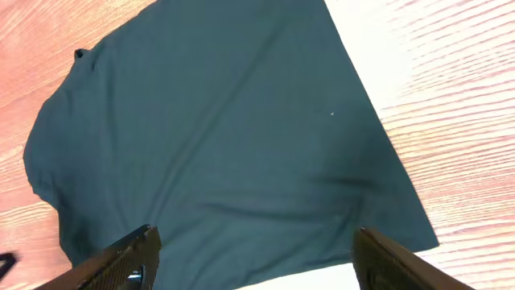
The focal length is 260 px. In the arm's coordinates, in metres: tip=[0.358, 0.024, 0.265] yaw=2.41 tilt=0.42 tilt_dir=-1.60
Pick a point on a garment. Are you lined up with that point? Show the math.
Garment: at (208, 137)
Going straight down, the gripper lands at: (311, 147)
Gap right in the image ≈ -0.156 m
Gap up in the image ≈ 0.009 m
Image right, in the arm's axes = (cos(yaw), sin(yaw)) = (cos(2.41), sin(2.41)) = (-0.744, 0.668)
Image up, in the arm's axes = (-sin(yaw), cos(yaw)) = (-0.668, -0.744)
Move = gap right × image right + gap up × image up = -0.156 × (-0.744, 0.668) + 0.009 × (-0.668, -0.744) = (0.110, -0.111) m
New position = tip + move = (0.358, 0.024) + (0.110, -0.111) = (0.468, -0.087) m
Distance to move = √(0.110² + (-0.111)²) = 0.156 m
Lined up (within 0.02 m)? 0.156 ≥ 0.02, so no
